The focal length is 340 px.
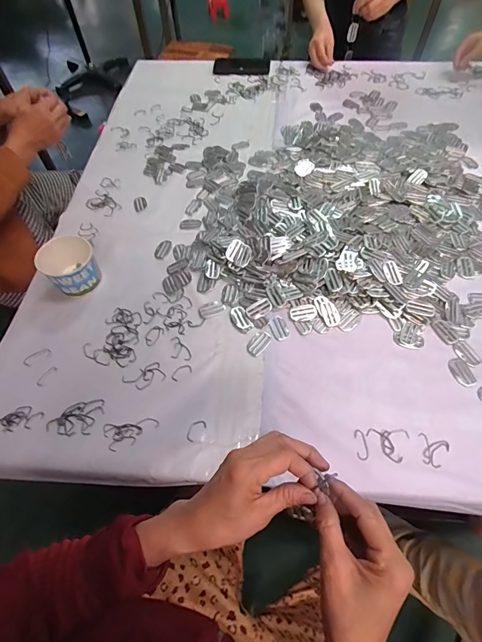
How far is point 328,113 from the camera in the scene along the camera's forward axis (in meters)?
0.941

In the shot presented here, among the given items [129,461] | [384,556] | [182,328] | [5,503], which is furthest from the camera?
[5,503]

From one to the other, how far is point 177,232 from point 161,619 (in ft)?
2.044

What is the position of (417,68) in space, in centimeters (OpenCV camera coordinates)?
(54.7, -78.3, 106.6)

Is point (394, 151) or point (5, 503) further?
point (5, 503)

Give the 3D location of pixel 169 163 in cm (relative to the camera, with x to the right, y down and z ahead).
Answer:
(-17.7, -38.7, 84.7)

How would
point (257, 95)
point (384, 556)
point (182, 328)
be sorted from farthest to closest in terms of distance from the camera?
point (257, 95)
point (182, 328)
point (384, 556)

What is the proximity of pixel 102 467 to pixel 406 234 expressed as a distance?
2.182ft

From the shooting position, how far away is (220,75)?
1079 millimetres

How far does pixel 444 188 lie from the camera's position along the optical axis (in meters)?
0.744

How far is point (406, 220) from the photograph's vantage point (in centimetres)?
69.5

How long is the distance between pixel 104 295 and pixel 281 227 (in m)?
0.365

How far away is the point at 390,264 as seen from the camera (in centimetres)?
60.8

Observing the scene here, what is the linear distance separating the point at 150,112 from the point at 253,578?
1.341 meters

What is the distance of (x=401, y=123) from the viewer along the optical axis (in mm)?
905

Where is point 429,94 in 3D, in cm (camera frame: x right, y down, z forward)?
(53.7, -64.4, 97.8)

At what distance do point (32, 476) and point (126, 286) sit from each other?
337 millimetres

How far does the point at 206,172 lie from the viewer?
820mm

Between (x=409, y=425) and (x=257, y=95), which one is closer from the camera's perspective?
(x=409, y=425)

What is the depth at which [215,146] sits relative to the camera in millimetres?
851

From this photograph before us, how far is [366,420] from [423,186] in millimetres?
537

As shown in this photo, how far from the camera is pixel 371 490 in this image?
0.453 meters

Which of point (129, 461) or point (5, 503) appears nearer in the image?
point (129, 461)
